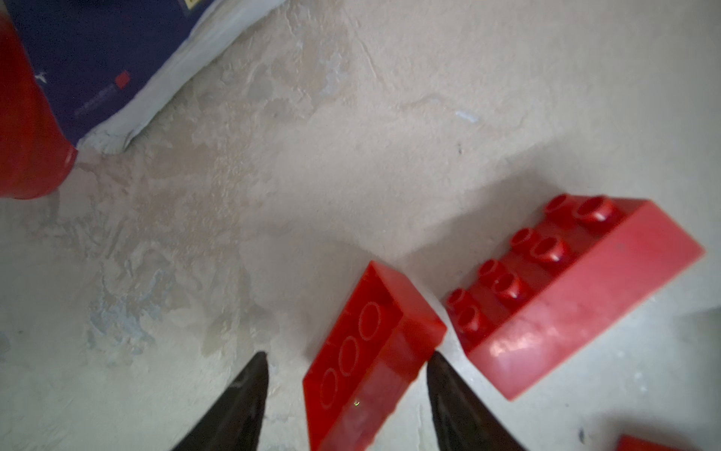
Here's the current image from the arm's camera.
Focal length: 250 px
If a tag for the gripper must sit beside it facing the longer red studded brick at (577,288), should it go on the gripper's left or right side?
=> right
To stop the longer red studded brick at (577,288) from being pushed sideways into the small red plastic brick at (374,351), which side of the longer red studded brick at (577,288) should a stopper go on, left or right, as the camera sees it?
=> left
